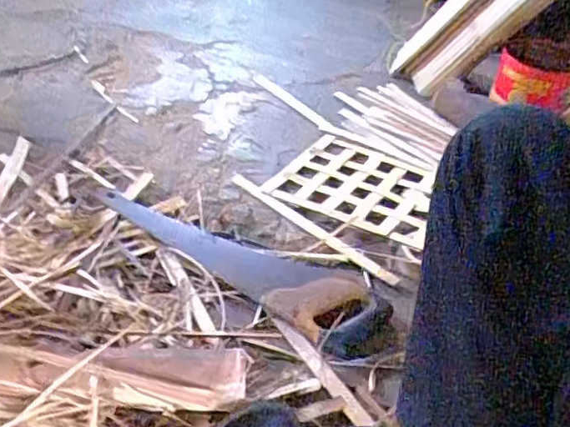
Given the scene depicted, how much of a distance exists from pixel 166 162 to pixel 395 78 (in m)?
0.56

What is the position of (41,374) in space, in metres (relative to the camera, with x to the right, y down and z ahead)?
(-0.255, 0.169, 0.603)

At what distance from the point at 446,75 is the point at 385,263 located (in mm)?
488

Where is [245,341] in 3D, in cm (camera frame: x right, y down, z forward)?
(-5.0, 16.5, 73.9)

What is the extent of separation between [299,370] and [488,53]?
0.75 m

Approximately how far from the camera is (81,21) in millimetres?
1357

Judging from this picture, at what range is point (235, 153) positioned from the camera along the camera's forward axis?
3.452 feet

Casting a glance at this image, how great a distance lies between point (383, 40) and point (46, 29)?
0.78 metres

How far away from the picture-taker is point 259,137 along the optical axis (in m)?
1.09

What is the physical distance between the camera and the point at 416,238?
868 mm

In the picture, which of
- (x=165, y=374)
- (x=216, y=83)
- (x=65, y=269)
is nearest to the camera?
(x=165, y=374)

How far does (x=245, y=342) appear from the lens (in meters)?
0.74

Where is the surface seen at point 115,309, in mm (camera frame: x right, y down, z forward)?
(-217, 124, 738)

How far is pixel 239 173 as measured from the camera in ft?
3.31

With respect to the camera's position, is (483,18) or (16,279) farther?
(483,18)

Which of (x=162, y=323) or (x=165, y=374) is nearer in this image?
(x=165, y=374)

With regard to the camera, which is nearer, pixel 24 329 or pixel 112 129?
pixel 24 329

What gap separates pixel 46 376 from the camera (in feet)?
1.98

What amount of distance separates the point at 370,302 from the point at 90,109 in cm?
70.9

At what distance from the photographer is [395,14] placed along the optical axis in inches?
53.69

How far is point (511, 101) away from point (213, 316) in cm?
72.1

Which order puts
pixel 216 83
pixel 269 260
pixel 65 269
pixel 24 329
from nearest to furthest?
pixel 24 329 → pixel 65 269 → pixel 269 260 → pixel 216 83

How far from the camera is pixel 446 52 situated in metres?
1.15
